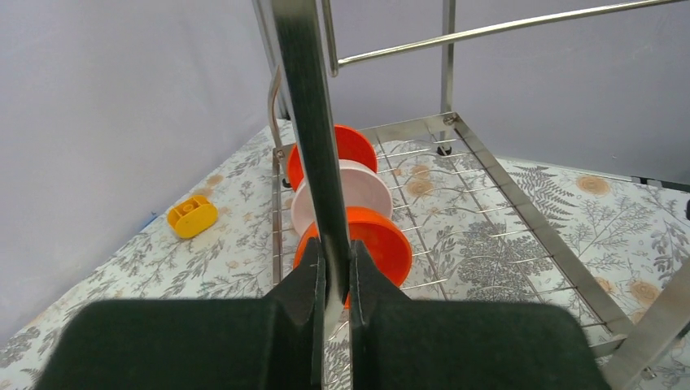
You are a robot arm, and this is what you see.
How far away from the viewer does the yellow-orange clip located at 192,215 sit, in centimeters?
48.9 cm.
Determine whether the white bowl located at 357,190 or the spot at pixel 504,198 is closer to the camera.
The white bowl located at 357,190.
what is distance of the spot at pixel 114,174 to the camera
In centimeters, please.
48.8 cm.
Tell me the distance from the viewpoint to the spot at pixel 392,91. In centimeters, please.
64.7 cm.
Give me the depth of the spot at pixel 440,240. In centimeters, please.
44.7 cm.
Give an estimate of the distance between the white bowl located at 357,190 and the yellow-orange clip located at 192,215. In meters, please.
0.264 m.
